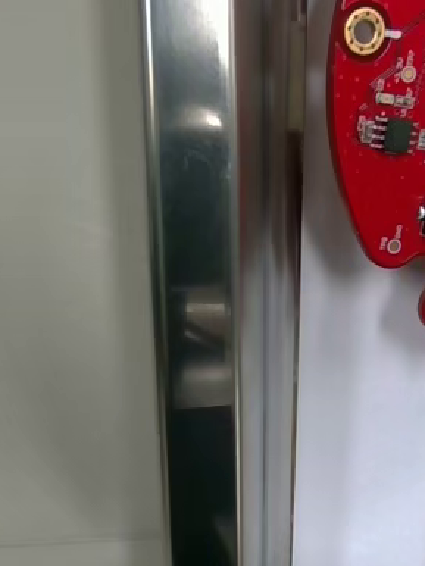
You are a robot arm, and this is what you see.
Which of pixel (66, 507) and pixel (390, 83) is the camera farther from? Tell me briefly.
Pixel (66, 507) lies farther out.
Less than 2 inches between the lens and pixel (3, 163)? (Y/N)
N
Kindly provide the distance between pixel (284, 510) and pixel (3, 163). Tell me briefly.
Around 3.2 inches, point to point.
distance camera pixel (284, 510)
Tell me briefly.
Around 4.4 inches.
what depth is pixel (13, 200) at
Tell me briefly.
Its depth is about 3.9 inches.
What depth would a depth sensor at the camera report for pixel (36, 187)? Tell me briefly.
It's roughly 3.9 inches from the lens.
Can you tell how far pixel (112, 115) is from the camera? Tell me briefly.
Somewhere near 3.8 inches.
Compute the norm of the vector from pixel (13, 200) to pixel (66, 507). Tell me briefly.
2.3 inches
